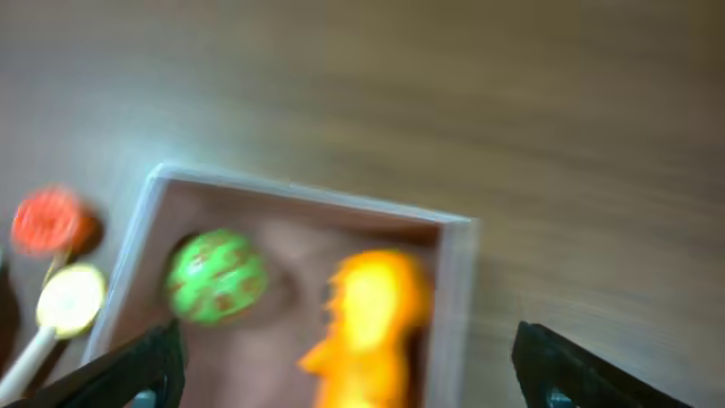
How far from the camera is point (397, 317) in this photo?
22.8 cm

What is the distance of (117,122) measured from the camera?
345 millimetres

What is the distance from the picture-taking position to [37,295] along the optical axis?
29.9 cm

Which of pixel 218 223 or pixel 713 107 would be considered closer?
pixel 218 223

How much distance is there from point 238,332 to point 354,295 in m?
0.11

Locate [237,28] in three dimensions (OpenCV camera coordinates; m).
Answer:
(-0.124, -0.177, 0.372)

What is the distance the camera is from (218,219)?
305 mm

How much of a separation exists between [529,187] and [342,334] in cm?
20.1

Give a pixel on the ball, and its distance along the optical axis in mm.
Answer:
[216,275], 240 mm

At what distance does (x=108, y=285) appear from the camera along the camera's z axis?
29.9 centimetres

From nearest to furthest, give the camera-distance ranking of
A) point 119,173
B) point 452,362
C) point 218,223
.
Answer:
point 452,362
point 218,223
point 119,173

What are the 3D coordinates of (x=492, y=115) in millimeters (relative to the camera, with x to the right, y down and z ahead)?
(122, -80, 335)

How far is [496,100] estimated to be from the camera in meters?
0.34

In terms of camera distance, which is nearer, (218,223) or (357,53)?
(218,223)

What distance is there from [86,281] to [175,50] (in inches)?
9.11

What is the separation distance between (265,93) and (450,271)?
244 millimetres

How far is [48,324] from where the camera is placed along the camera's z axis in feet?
0.92

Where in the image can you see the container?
[453,296]

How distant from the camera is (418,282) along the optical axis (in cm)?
24.2

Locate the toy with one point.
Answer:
(373, 312)
